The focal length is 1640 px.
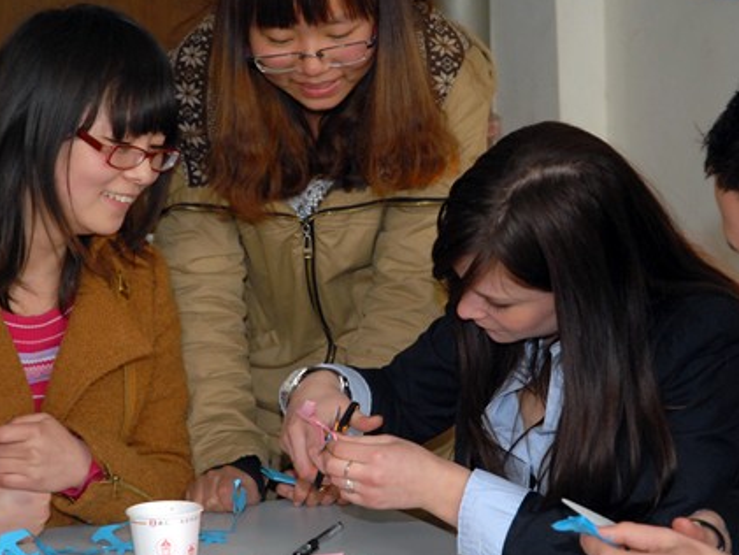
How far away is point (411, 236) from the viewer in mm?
2877

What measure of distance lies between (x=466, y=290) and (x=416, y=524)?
1.19 ft

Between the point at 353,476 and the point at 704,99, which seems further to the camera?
the point at 704,99

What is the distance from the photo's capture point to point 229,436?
108 inches

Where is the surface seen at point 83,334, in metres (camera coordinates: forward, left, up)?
(2.59, 0.45, -0.09)

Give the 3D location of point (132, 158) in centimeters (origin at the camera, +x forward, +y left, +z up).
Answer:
(256, 37, 18)

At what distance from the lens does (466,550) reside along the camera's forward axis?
7.11 ft

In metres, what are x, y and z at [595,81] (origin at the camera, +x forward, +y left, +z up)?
(4.75, -0.66, 0.57)

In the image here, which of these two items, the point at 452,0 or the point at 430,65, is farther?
the point at 452,0

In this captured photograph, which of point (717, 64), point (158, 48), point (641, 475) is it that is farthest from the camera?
point (717, 64)

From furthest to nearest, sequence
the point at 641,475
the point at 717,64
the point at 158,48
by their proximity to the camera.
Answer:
the point at 717,64 > the point at 158,48 > the point at 641,475

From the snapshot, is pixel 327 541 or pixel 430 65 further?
pixel 430 65

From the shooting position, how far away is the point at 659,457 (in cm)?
222

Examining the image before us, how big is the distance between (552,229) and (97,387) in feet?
2.72

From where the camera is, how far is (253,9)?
269 centimetres

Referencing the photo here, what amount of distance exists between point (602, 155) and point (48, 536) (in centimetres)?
97

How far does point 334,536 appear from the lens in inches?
92.4

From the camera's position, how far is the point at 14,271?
257cm

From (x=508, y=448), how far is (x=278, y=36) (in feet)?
2.51

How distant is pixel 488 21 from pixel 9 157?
2.63 metres

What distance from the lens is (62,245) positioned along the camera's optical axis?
2.62m

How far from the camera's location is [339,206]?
2.84 metres

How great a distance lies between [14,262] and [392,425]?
2.13 ft
